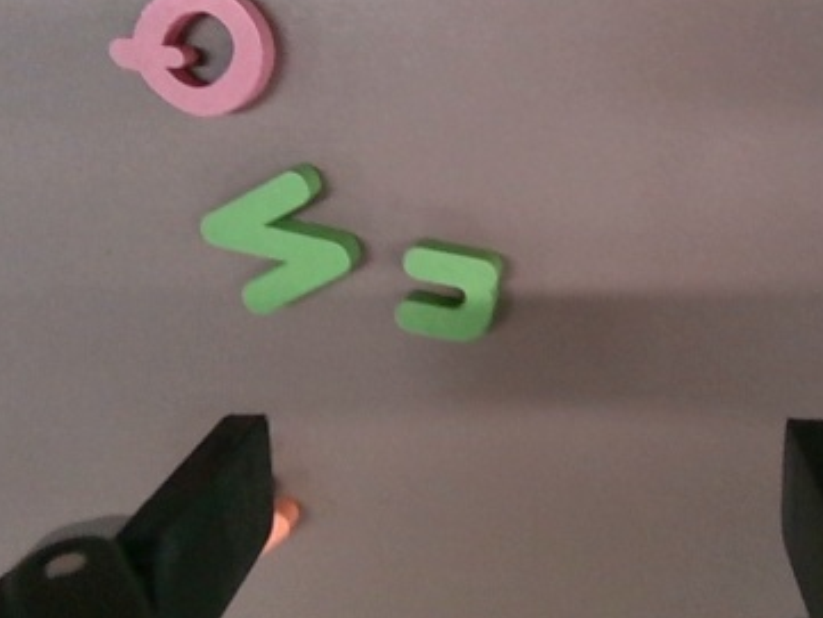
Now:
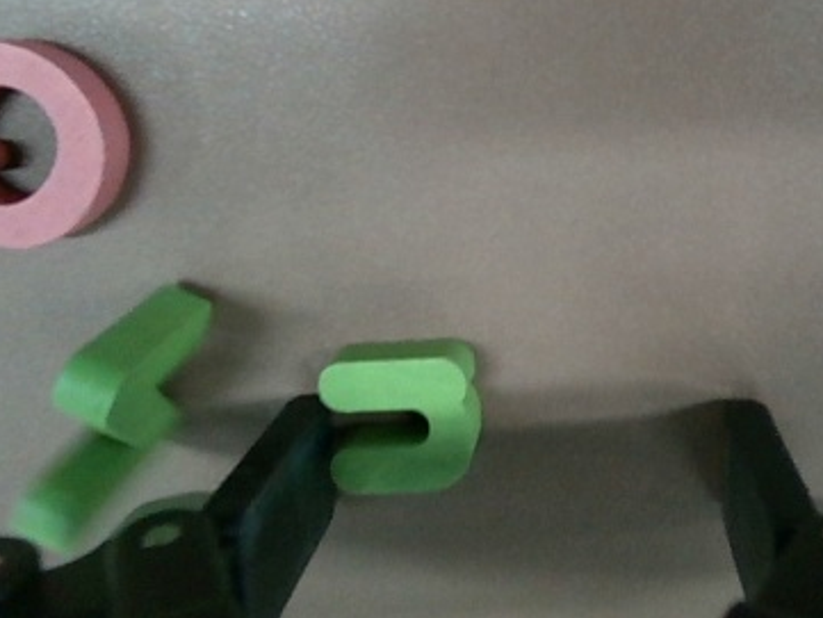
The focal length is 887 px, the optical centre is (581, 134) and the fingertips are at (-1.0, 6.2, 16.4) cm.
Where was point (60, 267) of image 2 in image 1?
[225, 132]
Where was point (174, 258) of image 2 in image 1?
[297, 133]
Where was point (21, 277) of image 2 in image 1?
[200, 135]
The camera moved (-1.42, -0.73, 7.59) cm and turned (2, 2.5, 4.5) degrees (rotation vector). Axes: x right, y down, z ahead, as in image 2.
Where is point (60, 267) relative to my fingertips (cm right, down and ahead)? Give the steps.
Same point in image 1: (225, 132)
Lens distortion: small
Without the rotation = (225, 132) rotated by (-2, -2.5, -4.5) degrees = (181, 193)
Shift in x = 181 − 60 = 121 px
Pixels from centre = 181 − 581 = -400 px
Depth = (focal length × move right − pixels from centre × move ahead) ÷ shift = (887 × (-1.42) − (-400) × 7.59) ÷ 121 = (-1259.54 − (-3036)) ÷ 121 = 1776.46 ÷ 121 = 14.7 cm
Right of the camera = (x − centre x) × depth ÷ focal length = (60 − 581) × 14.7 ÷ 887 = -8.6 cm
Down from the camera = (y − centre y) × depth ÷ focal length = (267 − 134) × 14.7 ÷ 887 = 2.2 cm
Offset = (right, down, depth) − fingertips = (-8.6, 2.2, 14.7) − (-1.0, 6.2, 16.4) = (-7.6, -4.0, -1.7) cm
Is that point where the fingertips would close? no
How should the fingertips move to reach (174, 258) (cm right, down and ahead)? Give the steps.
Same point in image 1: (297, 133)
Lens distortion: small
Without the rotation = (297, 133) rotated by (-2, -2.5, -4.5) degrees = (255, 188)
Shift in x = 255 − 174 = 81 px
Pixels from centre = 255 − 581 = -326 px
Depth = (focal length × move right − pixels from centre × move ahead) ÷ shift = (887 × (-1.42) − (-326) × 7.59) ÷ 81 = (-1259.54 − (-2474.34)) ÷ 81 = 1214.8 ÷ 81 = 15.0 cm
Right of the camera = (x − centre x) × depth ÷ focal length = (174 − 581) × 15.0 ÷ 887 = -6.9 cm
Down from the camera = (y − centre y) × depth ÷ focal length = (258 − 134) × 15.0 ÷ 887 = 2.1 cm
Offset = (right, down, depth) − fingertips = (-6.9, 2.1, 15.0) − (-1.0, 6.2, 16.4) = (-5.9, -4.1, -1.4) cm
Is that point where the fingertips would close? no
